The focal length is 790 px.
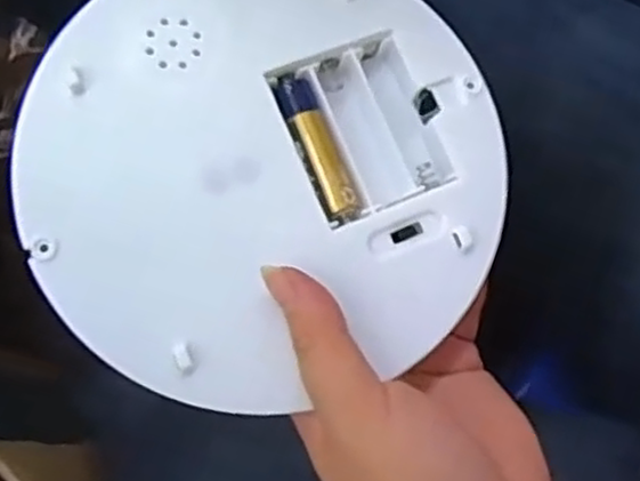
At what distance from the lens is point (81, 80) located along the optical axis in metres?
0.250

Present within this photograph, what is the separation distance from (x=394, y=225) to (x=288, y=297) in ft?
0.149

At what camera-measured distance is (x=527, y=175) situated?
45.0 cm

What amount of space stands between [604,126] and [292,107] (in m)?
0.239

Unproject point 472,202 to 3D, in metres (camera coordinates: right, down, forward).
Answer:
(0.050, -0.012, 0.258)

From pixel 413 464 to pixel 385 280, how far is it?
58 mm

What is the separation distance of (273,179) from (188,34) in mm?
55

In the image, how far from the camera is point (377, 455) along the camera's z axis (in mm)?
222

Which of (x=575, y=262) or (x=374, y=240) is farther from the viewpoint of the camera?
(x=575, y=262)

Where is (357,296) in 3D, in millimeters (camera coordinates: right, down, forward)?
(12, 17, 250)

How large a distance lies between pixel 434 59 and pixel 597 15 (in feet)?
0.705

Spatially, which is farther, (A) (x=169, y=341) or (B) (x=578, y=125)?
(B) (x=578, y=125)

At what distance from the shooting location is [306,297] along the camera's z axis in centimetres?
23.4

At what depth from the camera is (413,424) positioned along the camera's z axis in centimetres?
22.6

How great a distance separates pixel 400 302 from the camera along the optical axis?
0.820 feet

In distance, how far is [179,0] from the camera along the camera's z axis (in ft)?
0.851

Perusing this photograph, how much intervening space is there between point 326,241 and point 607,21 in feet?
0.888

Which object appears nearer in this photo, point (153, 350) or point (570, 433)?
point (153, 350)

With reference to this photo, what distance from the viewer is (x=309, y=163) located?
259 millimetres

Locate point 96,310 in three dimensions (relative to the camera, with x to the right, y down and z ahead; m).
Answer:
(-0.066, 0.020, 0.240)

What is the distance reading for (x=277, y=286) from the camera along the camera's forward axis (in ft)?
0.773
